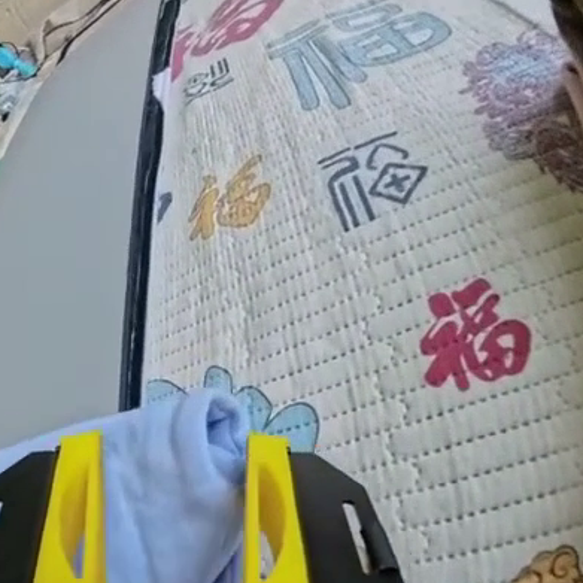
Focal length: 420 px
Tell which is farther away: the spot at pixel [404, 380] or the spot at pixel [170, 255]. the spot at pixel [170, 255]
Order the spot at pixel [288, 284] and the spot at pixel [385, 476] by distance to the camera: which is closest? the spot at pixel [385, 476]
quick check: the spot at pixel [422, 312] or the spot at pixel [252, 127] closer to cam? the spot at pixel [422, 312]
The spot at pixel [313, 212] — depth? 10.8 inches
What is the direct line distance between the spot at pixel [288, 284] and the spot at pixel [422, 312]? 3.2 inches
